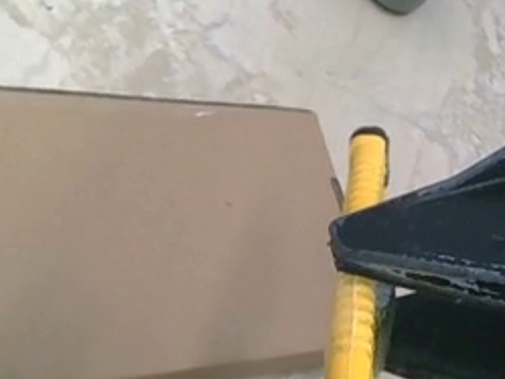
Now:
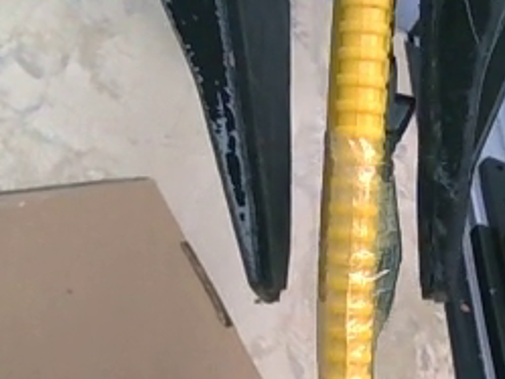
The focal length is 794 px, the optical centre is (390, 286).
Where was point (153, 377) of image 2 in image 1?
[288, 298]
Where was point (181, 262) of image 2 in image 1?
[329, 196]
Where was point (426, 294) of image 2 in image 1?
moved
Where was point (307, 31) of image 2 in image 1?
out of view
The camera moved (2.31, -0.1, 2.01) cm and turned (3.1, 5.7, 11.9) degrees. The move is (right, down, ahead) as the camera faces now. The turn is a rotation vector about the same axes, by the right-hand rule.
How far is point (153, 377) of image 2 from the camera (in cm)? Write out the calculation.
In image 1: (288, 298)
Lens distortion: small
Corrected for the turn = (288, 298) rotated by (-3.1, -5.7, -11.9) degrees = (216, 371)
Parallax in x = 216 - 153 = 63 px
Pixels from centre = 216 - 390 = -174 px
Depth = (focal length * move right - pixels from centre * move ahead) / parallax = (794 * 2.31 - (-174) * 2.01) / 63 = (1834.14 - (-349.74)) / 63 = 2183.88 / 63 = 34.7 cm
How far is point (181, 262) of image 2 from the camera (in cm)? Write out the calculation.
In image 1: (329, 196)
Lens distortion: small
Corrected for the turn = (329, 196) rotated by (-3.1, -5.7, -11.9) degrees = (237, 261)
Parallax in x = 237 - 181 = 56 px
Pixels from centre = 237 - 390 = -153 px
Depth = (focal length * move right - pixels from centre * move ahead) / parallax = (794 * 2.31 - (-153) * 2.01) / 56 = (1834.14 - (-307.53)) / 56 = 2141.67 / 56 = 38.2 cm
